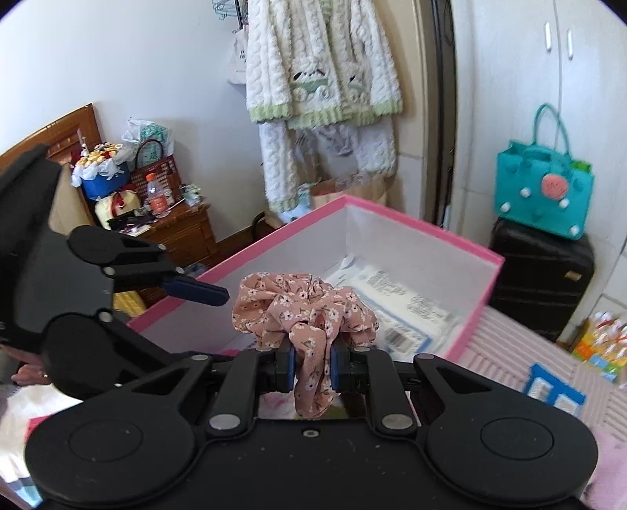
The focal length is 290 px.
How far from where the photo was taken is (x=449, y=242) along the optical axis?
0.880 feet

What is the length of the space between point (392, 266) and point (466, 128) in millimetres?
772

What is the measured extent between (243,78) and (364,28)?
61.5 centimetres

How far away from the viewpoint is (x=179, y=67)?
3.268ft

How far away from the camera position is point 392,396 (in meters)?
0.07

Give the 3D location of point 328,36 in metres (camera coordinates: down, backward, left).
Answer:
(-0.774, -0.730, -0.060)

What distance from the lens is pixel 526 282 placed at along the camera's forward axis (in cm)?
69.3

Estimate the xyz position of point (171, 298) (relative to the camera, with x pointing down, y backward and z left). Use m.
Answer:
(0.023, -0.240, 0.123)

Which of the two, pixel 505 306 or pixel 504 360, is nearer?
pixel 504 360

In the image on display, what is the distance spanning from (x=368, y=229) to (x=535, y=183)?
603 millimetres

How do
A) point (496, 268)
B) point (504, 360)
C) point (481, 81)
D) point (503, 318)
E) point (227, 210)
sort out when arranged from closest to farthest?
point (496, 268), point (504, 360), point (503, 318), point (481, 81), point (227, 210)

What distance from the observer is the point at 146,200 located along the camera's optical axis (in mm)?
1014

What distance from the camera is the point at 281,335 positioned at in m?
0.13

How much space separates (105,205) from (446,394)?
4.026ft

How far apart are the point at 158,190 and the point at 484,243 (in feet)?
4.09

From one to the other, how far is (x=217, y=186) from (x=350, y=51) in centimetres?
93.2

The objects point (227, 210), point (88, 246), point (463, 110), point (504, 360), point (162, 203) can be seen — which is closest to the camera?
point (88, 246)

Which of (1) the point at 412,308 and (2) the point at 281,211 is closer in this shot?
(1) the point at 412,308

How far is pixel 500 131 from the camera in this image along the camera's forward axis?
2.324 feet

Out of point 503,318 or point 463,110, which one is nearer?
point 503,318

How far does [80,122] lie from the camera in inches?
31.79

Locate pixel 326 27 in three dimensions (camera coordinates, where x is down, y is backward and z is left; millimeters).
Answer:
(-799, -707, -53)

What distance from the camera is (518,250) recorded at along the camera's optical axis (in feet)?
2.21
